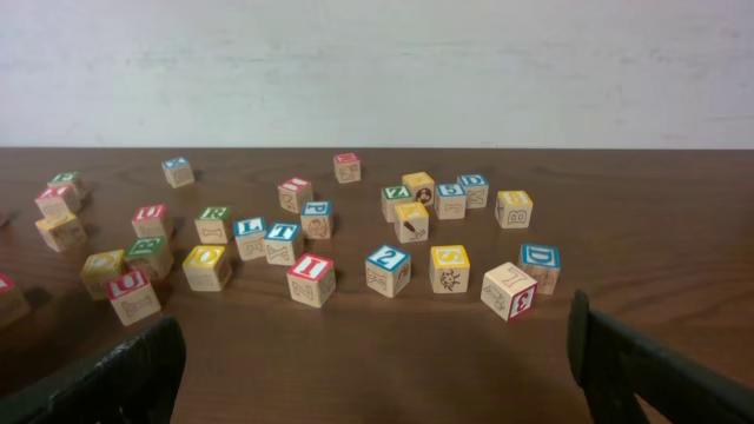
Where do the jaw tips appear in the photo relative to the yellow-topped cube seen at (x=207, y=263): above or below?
Below
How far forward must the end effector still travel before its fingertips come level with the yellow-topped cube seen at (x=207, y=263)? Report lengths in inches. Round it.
Around 8 in
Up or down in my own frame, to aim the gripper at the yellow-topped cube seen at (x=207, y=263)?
Down
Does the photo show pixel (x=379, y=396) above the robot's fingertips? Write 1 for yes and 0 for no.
0
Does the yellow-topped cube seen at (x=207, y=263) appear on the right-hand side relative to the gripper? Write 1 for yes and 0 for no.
0
